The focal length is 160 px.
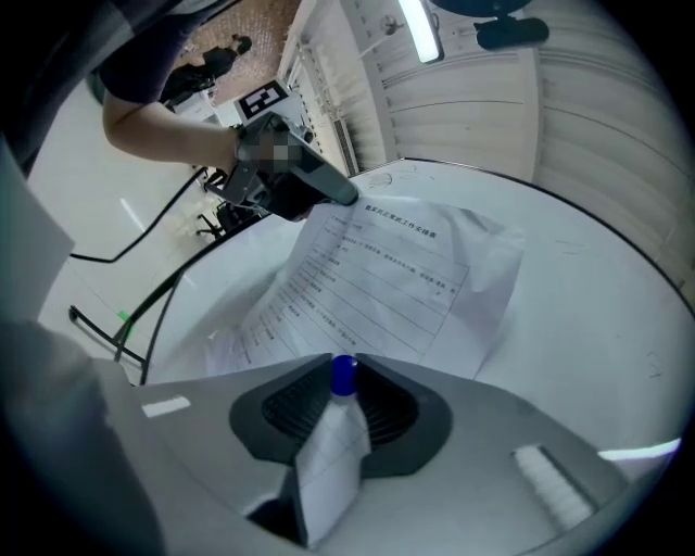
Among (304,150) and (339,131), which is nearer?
(304,150)

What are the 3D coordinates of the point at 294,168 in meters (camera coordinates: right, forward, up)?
(-0.058, 0.157, 0.118)

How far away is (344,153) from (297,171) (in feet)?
10.90

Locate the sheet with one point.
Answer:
[380,272]

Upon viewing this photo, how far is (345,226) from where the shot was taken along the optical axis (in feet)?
0.61

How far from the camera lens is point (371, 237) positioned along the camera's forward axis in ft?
0.56

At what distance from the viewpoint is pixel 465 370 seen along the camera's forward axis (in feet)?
0.31

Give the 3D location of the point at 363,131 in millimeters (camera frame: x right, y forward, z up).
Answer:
(268, 2265, 2468)

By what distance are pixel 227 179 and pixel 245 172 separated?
0.094 ft

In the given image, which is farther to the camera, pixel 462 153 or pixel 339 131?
pixel 339 131

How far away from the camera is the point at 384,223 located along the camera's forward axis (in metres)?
0.17

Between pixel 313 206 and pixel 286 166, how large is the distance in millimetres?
63

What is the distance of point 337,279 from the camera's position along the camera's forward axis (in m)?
0.17

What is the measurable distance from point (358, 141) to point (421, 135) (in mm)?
1454

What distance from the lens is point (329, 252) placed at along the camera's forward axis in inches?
7.38

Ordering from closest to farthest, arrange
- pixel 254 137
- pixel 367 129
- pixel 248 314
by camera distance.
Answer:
pixel 254 137 < pixel 248 314 < pixel 367 129

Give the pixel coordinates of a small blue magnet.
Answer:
(343, 375)

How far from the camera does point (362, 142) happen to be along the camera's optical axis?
8.095 feet

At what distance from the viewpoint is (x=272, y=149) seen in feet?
0.46
